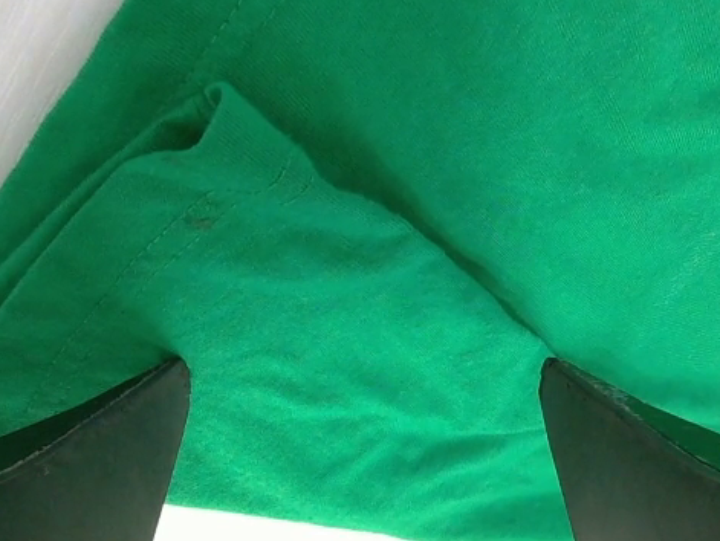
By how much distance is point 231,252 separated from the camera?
0.12m

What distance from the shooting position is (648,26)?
0.12 meters

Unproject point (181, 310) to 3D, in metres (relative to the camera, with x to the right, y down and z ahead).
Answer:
(-0.037, 0.009, 0.126)

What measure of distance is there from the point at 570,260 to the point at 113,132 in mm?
115

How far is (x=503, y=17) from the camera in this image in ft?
0.36

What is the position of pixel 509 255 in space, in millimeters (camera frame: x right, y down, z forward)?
(38, -4, 150)

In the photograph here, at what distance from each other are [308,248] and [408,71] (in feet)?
0.13

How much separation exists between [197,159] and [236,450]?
0.09 metres

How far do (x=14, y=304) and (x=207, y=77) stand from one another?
56mm

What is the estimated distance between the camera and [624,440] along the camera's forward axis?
98 millimetres

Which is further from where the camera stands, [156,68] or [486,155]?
[486,155]

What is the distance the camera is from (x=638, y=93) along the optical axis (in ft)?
0.43

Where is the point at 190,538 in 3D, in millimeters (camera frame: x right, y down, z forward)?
(-57, 90, 197)

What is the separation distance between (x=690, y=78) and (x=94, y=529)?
0.15 metres

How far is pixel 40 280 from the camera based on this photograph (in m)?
0.11

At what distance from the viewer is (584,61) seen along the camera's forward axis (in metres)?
0.12

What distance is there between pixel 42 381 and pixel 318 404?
0.07 m

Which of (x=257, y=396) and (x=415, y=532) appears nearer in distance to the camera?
(x=257, y=396)

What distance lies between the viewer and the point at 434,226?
0.14m

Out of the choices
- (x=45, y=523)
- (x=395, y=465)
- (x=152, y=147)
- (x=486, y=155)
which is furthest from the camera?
(x=395, y=465)

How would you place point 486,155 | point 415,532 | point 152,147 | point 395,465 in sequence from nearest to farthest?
point 152,147 → point 486,155 → point 395,465 → point 415,532

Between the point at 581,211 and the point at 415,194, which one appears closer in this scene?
the point at 415,194

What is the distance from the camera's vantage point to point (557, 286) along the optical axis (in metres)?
0.16
